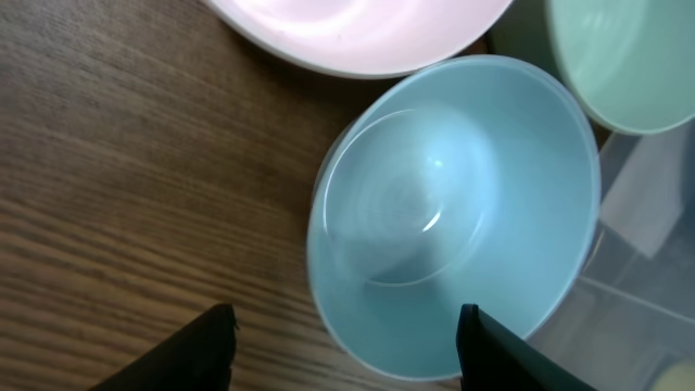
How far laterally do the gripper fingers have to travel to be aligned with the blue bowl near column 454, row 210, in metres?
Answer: 0.052 m to the right
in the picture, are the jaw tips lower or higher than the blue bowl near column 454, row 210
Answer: lower
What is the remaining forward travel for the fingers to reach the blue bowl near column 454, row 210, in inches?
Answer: approx. 3.1 in
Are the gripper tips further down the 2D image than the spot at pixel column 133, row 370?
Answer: no
